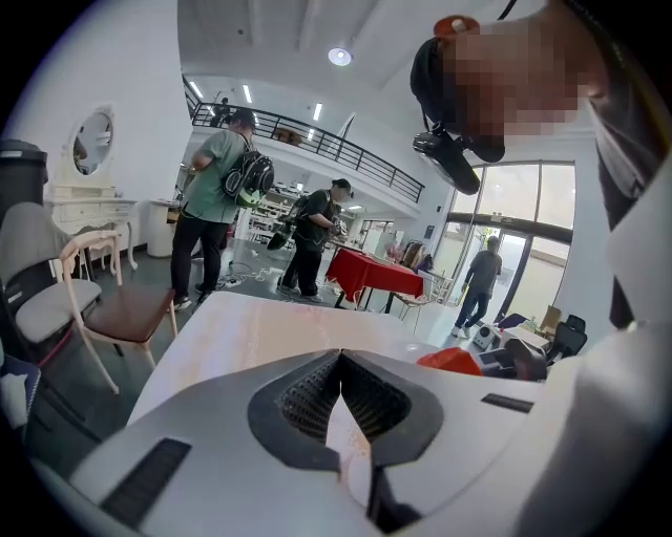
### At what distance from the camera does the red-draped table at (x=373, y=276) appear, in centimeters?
About 132.8 centimeters.

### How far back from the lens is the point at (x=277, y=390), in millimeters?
That's 57 millimeters.

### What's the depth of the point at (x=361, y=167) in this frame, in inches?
Roughly 167.9 inches from the viewpoint.

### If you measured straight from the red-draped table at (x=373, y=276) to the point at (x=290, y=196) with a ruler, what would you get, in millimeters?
It comes to 3923 millimeters.

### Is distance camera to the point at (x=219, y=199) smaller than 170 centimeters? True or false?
true

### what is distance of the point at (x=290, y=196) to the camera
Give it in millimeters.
4145 millimeters, roughly.

